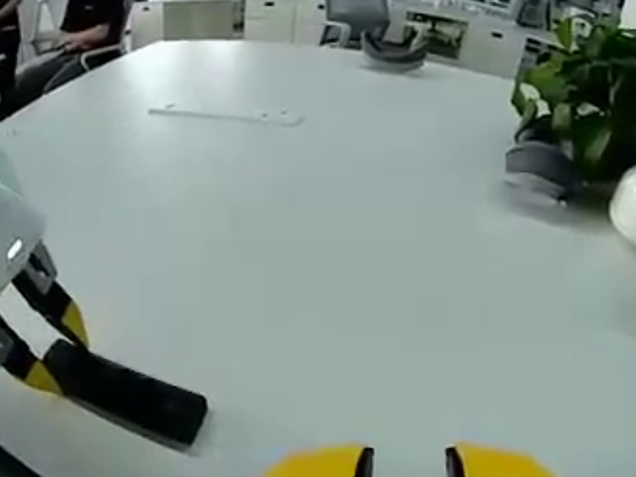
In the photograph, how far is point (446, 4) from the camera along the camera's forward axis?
8.527 feet

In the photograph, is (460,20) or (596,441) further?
(460,20)

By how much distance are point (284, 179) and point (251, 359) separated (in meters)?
0.267

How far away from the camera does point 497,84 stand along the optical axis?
97.9 cm

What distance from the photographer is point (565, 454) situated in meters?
0.225

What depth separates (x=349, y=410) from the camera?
26.8 centimetres

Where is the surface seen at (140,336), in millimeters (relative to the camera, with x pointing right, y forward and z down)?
(-152, 314, 77)

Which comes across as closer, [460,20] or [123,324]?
[123,324]

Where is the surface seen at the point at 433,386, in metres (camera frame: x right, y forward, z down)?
(0.083, 0.282, 0.111)

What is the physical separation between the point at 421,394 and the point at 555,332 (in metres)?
0.149

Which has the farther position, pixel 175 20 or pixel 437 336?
pixel 175 20

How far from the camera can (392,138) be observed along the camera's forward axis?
2.039ft

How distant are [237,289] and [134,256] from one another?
12.4 cm

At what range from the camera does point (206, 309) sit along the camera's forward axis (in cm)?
34.1

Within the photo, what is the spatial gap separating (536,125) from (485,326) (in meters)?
0.381

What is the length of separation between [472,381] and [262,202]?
11.75 inches

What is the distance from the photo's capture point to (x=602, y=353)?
0.296 meters

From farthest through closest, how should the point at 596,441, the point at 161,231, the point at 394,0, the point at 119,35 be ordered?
the point at 394,0 → the point at 119,35 → the point at 161,231 → the point at 596,441

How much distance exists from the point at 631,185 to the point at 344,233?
1.202 feet

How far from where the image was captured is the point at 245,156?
559 mm

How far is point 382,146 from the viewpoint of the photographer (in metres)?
0.596

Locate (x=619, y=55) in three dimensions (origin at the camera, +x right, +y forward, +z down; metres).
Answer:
(0.392, 0.405, -0.265)

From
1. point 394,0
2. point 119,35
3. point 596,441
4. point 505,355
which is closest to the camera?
point 596,441
